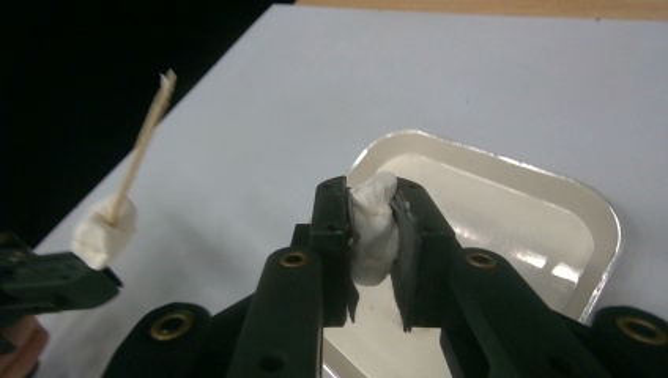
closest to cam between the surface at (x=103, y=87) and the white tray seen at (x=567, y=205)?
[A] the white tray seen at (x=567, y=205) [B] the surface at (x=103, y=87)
[A]
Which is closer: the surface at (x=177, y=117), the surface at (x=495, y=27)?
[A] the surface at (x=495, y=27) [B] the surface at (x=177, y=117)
[A]
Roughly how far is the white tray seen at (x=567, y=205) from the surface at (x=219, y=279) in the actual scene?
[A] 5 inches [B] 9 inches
[B]
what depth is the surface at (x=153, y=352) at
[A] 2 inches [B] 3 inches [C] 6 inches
[A]
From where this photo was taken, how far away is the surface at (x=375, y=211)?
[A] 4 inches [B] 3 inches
[A]
